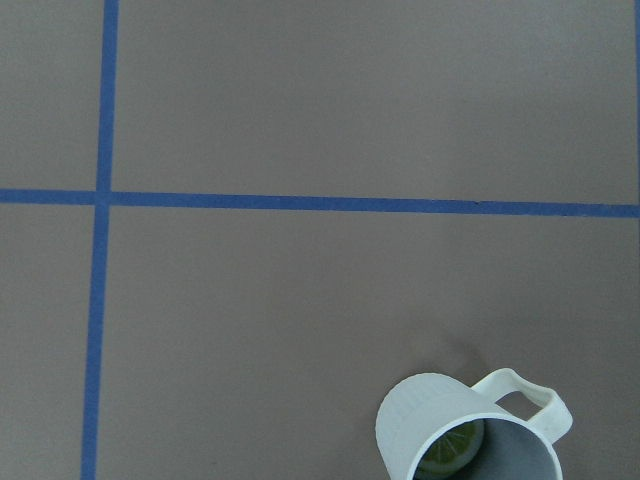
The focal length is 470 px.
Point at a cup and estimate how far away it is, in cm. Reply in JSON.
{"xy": [427, 404], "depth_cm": 28.1}
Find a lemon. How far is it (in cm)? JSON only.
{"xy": [456, 447], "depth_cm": 30.2}
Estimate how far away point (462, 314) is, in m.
0.336
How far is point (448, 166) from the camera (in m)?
0.341
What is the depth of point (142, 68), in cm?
32.6
